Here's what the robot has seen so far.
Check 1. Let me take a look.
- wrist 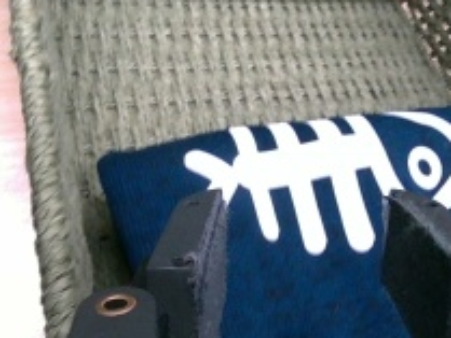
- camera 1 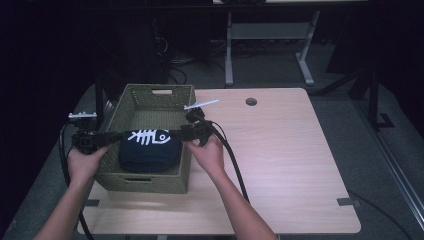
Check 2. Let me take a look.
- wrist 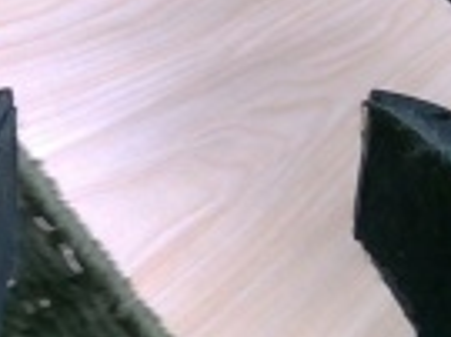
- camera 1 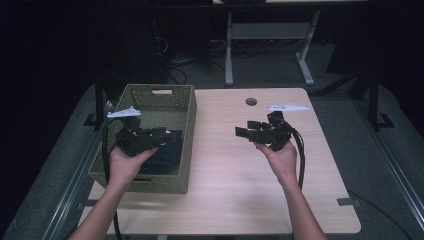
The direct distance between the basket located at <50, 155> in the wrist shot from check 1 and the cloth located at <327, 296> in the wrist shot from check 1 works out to 0.121 m.
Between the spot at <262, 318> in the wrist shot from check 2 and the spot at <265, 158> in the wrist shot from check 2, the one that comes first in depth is the spot at <262, 318> in the wrist shot from check 2.
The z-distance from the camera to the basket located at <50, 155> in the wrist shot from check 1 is 0.113 m.
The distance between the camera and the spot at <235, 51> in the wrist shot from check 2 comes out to 0.442 m.
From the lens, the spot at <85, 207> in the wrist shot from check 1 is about 0.232 m away.
